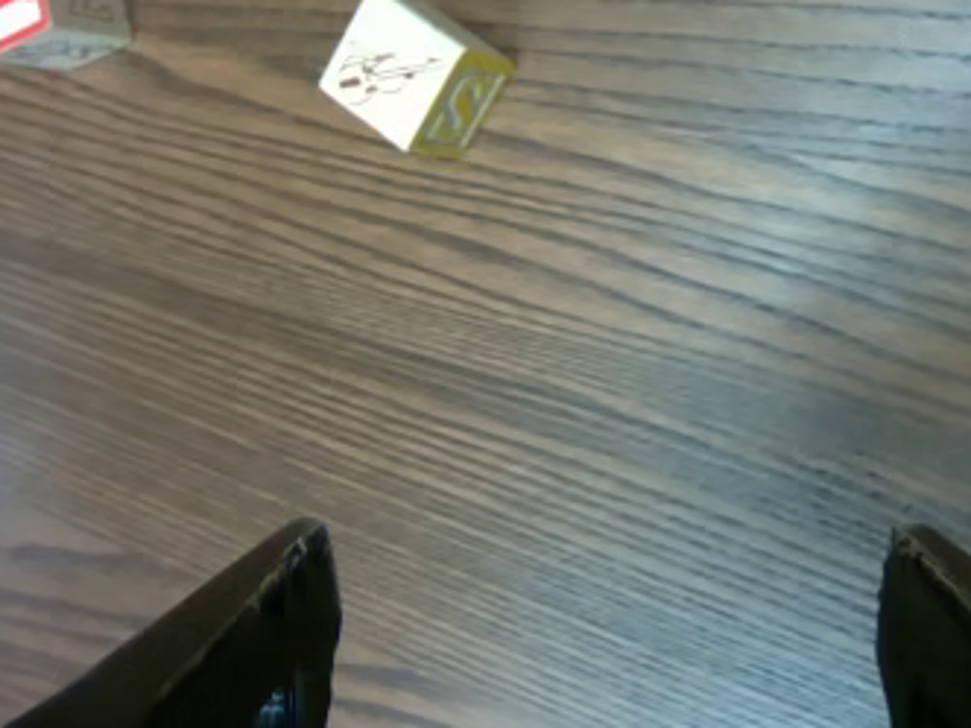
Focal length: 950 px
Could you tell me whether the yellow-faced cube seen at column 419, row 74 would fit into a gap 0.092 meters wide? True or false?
True
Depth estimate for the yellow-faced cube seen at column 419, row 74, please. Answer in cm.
22.6 centimeters
